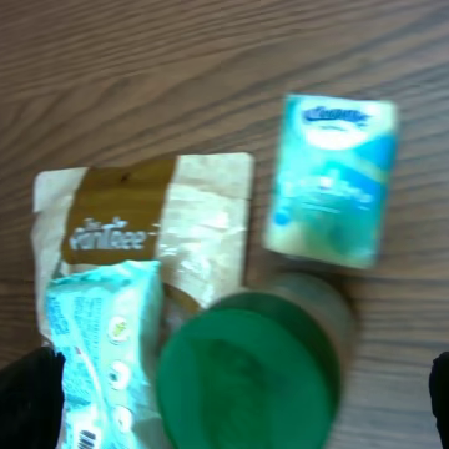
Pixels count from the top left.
Which direction, right or left, is a sideways-moving arm going if it passes over the brown snack pouch at column 159, row 210 before the packet at column 337, row 151? right
With y growing downward, would a filter keeping objects whose y is smaller than the y of the packet at column 337, row 151 keep the green-lidded jar at column 253, row 362? no
If someone pokes the left side of the green-lidded jar at column 253, row 362 from the camera's perspective, does it slide farther or closer with respect to the packet at column 337, row 151? closer
If the camera image is displayed rotated a half-turn, which side, left or right, would the green-lidded jar at column 253, row 362 be on relative to the brown snack pouch at column 159, row 210? left
If pixels are streamed from the bottom row upward, does the packet at column 337, row 151 arrive before the green-lidded jar at column 253, row 362? no
Which of the green-lidded jar at column 253, row 362 or the brown snack pouch at column 159, row 210 would a ball rolled straight from the camera at constant speed hit first, if aimed at each in turn? the green-lidded jar
